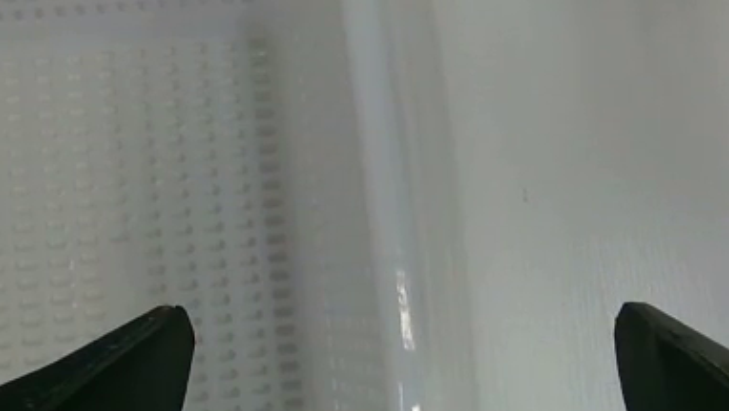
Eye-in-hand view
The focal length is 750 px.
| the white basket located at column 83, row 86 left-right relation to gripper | left |
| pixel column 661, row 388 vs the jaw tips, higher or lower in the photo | lower |
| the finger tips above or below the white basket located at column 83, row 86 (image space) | below |
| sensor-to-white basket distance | 39.0 cm |
